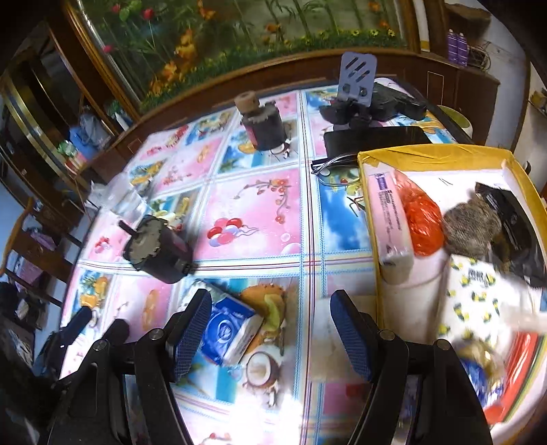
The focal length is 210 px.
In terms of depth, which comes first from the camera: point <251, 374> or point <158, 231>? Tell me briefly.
Should be point <251, 374>.
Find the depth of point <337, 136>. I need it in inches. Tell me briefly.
It's 10.5 inches away.
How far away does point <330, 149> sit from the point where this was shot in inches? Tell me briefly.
10.0 inches from the camera.
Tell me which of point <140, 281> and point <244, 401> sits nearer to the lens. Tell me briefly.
Point <244, 401> is closer to the camera.
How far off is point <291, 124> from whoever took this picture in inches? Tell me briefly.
Its depth is about 13.2 inches.
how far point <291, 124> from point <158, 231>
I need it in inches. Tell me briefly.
The distance is about 11.2 inches.
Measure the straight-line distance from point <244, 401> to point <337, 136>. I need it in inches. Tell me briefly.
It comes to 13.2 inches.
